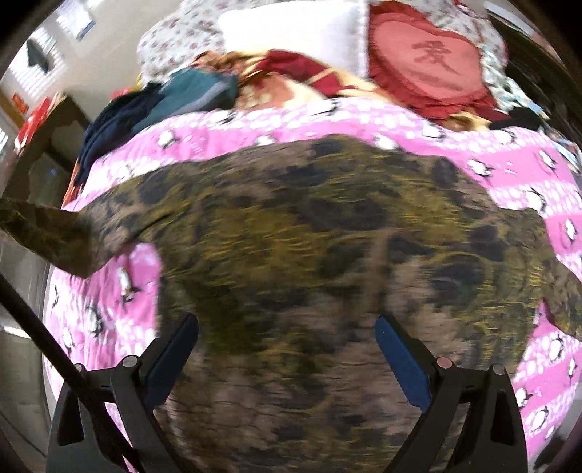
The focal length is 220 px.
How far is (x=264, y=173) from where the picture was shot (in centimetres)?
23.2

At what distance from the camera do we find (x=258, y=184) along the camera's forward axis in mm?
225

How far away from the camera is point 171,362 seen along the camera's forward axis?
79 millimetres

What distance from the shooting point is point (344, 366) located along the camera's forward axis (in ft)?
0.57

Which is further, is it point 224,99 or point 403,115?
point 224,99

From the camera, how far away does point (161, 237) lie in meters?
0.20

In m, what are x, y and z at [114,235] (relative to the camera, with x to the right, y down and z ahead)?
(-0.210, -0.018, 0.213)

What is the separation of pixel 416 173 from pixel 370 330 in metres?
0.18

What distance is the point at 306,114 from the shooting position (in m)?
0.31

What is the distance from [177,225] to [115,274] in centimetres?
13.9

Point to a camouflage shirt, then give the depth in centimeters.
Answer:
[309,237], 18.1 centimeters

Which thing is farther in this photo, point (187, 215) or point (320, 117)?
point (320, 117)

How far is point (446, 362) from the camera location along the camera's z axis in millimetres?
63

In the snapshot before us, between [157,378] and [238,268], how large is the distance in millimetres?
130

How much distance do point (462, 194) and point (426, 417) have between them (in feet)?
0.93

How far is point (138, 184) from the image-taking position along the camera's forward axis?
24.2cm

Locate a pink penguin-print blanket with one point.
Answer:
(509, 164)

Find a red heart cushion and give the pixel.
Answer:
[426,62]

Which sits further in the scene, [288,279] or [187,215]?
[187,215]

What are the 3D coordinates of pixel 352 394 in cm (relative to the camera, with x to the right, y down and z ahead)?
(6.0, 13.3, 16.8)
